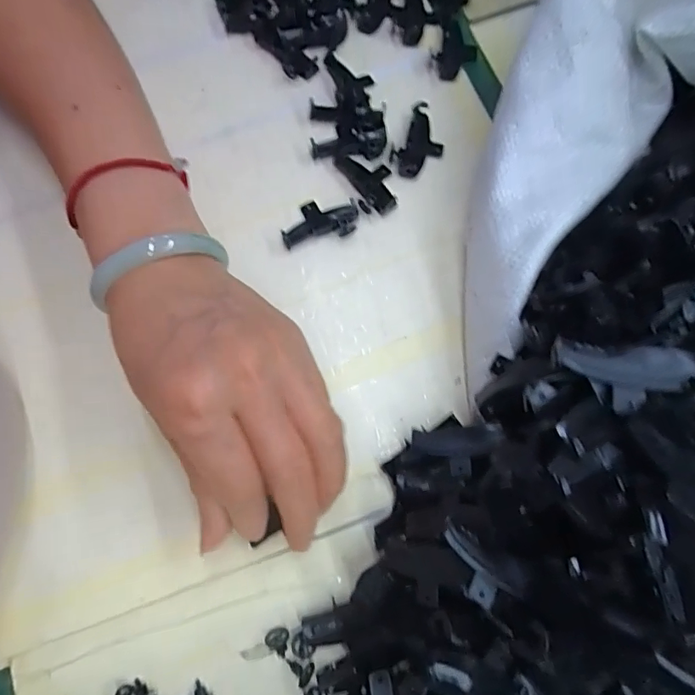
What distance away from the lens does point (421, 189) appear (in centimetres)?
27.6

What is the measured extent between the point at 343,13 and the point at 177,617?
1.094 ft

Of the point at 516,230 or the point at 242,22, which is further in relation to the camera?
the point at 242,22

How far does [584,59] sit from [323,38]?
147mm

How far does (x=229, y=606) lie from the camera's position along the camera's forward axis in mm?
227

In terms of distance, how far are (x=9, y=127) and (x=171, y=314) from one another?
0.566 feet

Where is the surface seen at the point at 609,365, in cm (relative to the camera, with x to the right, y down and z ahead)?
(7.9, 0.6, 15.3)

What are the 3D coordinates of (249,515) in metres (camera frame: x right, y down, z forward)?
(-0.040, 0.068, 0.204)

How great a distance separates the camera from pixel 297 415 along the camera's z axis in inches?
7.38

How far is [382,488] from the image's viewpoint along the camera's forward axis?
24.0cm

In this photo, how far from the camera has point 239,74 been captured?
296 millimetres

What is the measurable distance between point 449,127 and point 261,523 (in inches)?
9.19

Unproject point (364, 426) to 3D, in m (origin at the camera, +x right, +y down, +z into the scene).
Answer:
(0.008, 0.039, 0.248)

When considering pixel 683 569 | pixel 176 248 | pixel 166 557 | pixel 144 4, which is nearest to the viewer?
pixel 683 569

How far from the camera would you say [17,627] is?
0.737 ft

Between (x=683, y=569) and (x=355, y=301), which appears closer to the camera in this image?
(x=683, y=569)

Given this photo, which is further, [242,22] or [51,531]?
[242,22]

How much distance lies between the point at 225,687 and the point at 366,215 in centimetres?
23.2

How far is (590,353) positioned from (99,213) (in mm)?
207

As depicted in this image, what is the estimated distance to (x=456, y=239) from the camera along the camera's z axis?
267 millimetres

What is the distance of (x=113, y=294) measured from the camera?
20.2 cm

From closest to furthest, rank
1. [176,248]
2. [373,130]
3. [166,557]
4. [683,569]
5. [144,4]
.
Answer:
1. [683,569]
2. [176,248]
3. [166,557]
4. [373,130]
5. [144,4]

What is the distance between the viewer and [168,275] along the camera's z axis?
0.663 feet
